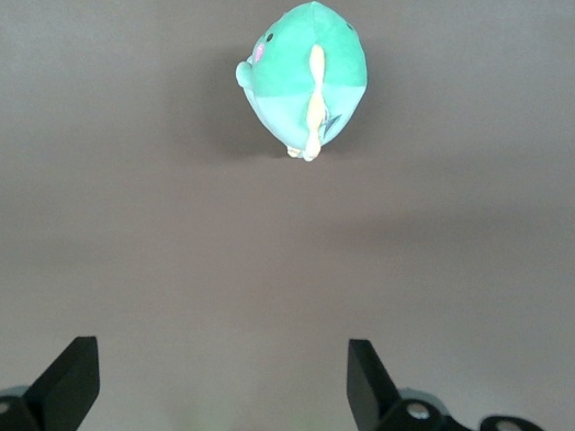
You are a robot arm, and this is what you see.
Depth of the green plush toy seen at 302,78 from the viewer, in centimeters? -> roughly 34.9 cm
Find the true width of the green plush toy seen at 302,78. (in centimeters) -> roughly 11.3 cm
